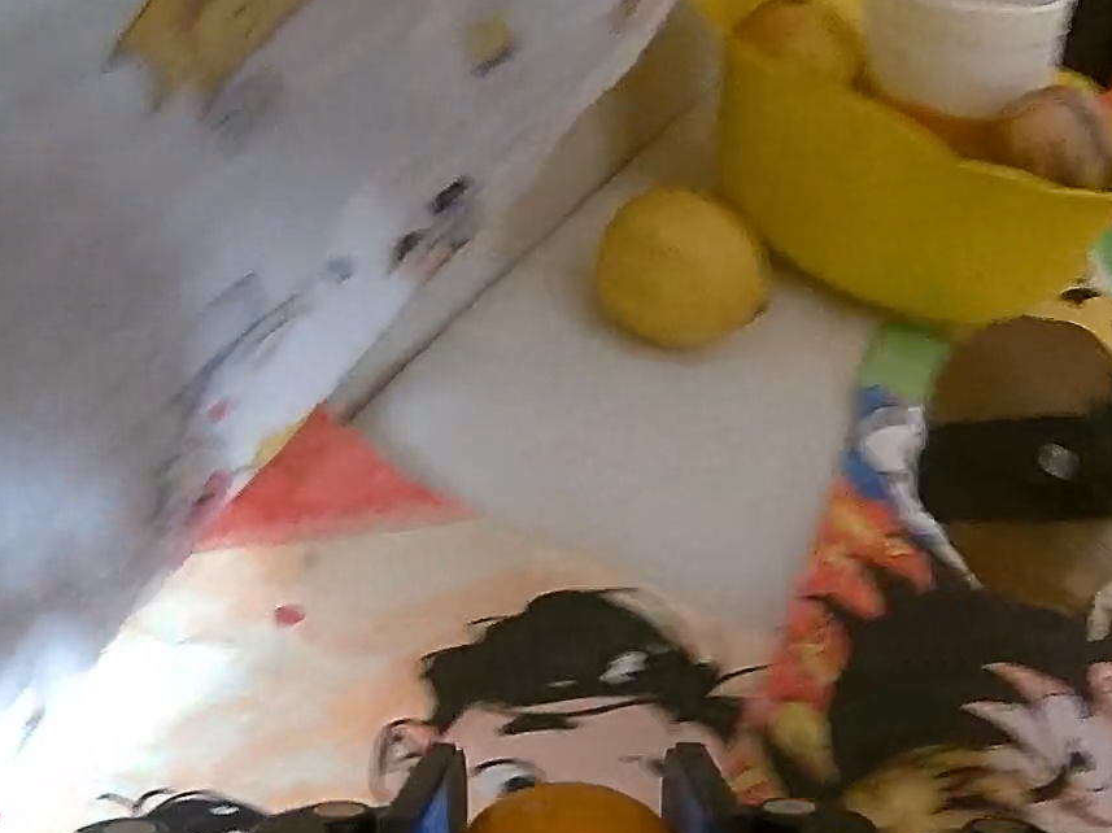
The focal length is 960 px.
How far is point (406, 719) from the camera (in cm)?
23.6
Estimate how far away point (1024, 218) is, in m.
0.30
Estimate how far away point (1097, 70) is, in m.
0.59
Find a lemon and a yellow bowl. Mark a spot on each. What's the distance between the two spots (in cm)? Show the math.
Lemon: pixel (681, 277), depth ≈ 31.6 cm
Yellow bowl: pixel (847, 183), depth ≈ 32.4 cm
Difference across the image ≈ 7.6 cm
Depth difference = 32.4 - 31.6 = 0.8 cm
Distance = √(difference across the image² + depth difference²) = √(7.6² + 0.8²) = 7.6 cm
